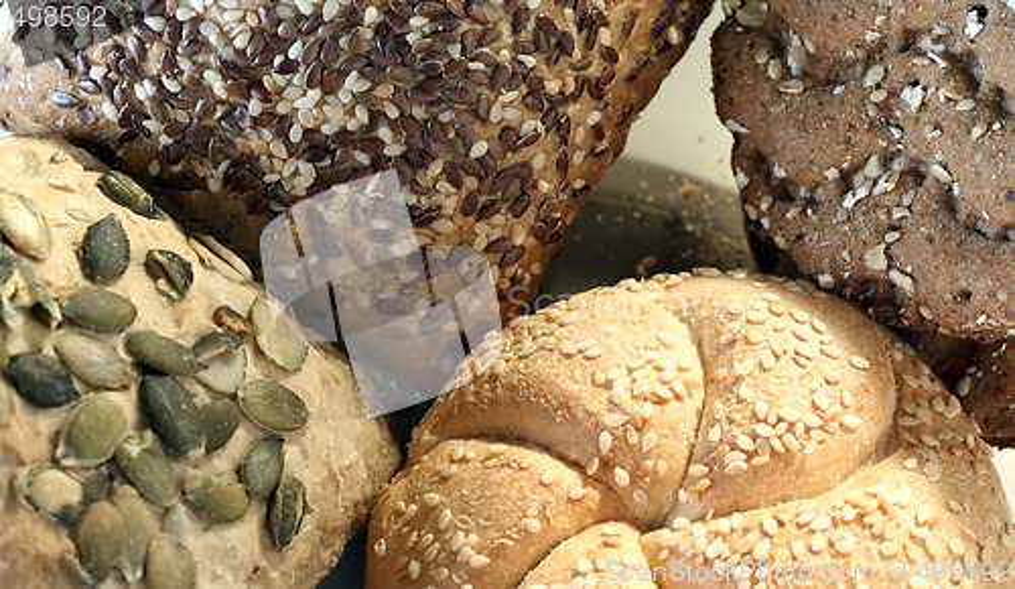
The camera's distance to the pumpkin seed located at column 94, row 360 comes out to 23.9cm.
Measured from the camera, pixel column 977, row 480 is 27.2cm away.
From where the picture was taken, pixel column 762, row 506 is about 26.2cm away.
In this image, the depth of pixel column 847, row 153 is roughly 28.8cm.
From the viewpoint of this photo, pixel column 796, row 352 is 27.3cm away.
